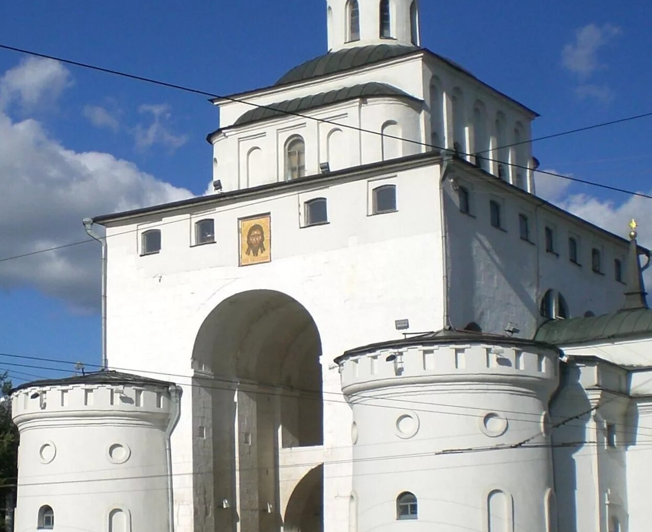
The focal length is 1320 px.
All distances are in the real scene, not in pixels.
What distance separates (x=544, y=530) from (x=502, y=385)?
328 cm

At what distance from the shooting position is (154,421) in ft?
110

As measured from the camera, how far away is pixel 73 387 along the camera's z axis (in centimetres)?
3290

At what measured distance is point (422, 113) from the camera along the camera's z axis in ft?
117

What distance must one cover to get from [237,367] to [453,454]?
9.25 m

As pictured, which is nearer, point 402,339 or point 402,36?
point 402,339

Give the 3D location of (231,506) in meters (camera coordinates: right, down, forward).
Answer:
(-2.50, 6.36, 34.80)

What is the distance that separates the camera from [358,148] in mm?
34863

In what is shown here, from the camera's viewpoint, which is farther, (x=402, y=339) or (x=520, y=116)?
(x=520, y=116)

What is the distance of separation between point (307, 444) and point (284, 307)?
4521mm

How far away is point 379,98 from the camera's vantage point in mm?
35278

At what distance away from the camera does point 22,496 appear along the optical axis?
33.4 metres

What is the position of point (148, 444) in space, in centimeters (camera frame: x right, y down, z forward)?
(-449, 451, 3337)

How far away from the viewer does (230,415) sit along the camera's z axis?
35472 millimetres

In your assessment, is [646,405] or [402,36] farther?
[402,36]

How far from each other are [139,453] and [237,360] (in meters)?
4.23

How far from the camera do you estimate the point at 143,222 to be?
3637 cm

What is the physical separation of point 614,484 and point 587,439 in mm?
1475

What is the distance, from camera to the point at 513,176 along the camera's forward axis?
39.3 m

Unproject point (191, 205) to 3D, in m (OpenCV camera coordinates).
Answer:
(-3.61, -1.62, 35.37)

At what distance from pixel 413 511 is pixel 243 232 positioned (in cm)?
949
